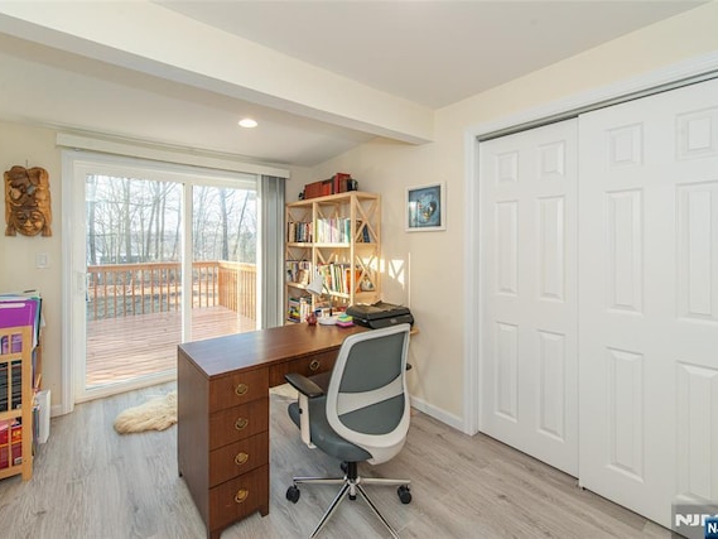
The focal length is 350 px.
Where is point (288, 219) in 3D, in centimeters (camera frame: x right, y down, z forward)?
(-83, -59, 398)

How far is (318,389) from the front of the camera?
1564 mm

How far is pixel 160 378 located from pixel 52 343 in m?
0.94

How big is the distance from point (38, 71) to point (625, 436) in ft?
12.2

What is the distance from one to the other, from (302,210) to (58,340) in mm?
2545

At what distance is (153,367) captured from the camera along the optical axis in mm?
3355

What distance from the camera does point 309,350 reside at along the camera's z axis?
186 cm

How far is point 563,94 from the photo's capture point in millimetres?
1987

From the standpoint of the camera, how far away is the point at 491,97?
2.31 m

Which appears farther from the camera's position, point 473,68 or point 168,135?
point 168,135

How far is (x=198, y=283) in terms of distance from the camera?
11.7ft

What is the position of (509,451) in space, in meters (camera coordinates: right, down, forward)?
(1.00, 1.21, 2.35)

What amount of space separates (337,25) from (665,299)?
204cm

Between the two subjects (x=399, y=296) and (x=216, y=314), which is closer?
(x=399, y=296)

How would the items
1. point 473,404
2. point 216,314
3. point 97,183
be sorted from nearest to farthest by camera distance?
point 473,404 → point 97,183 → point 216,314

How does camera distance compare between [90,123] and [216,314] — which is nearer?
[90,123]

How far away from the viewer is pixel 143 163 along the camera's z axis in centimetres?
309

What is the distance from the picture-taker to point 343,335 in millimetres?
2219

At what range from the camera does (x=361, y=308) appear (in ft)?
8.49

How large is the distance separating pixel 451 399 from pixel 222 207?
115 inches

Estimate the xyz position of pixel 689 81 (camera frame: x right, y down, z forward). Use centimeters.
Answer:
(149, -85, 162)

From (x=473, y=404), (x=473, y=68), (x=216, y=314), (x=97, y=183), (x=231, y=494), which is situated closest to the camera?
(x=231, y=494)

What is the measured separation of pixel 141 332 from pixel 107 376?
469 millimetres
